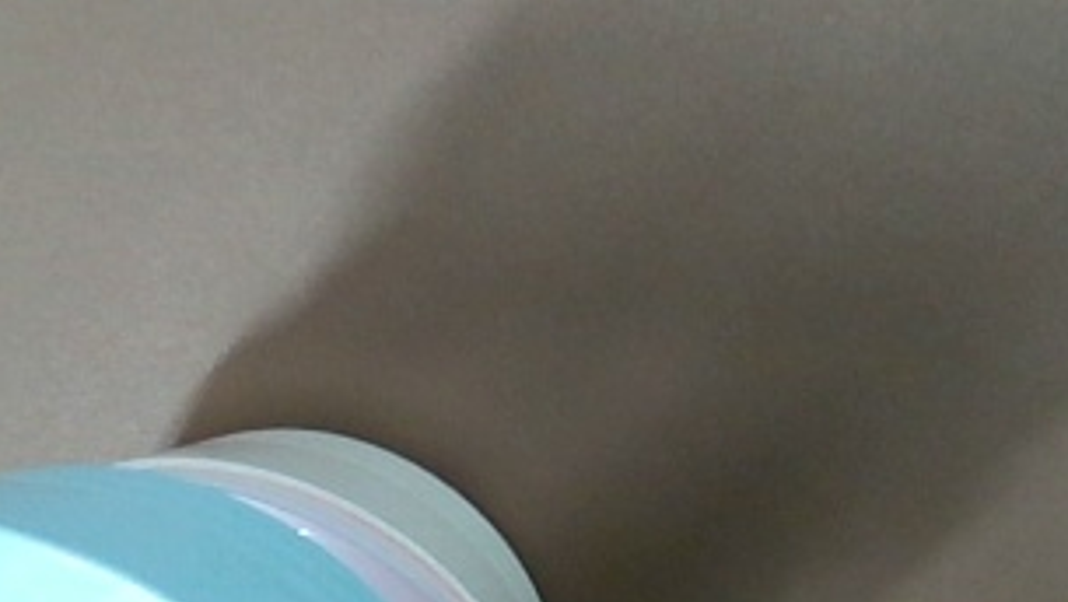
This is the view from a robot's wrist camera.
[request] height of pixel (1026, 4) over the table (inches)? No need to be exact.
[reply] About 0 inches
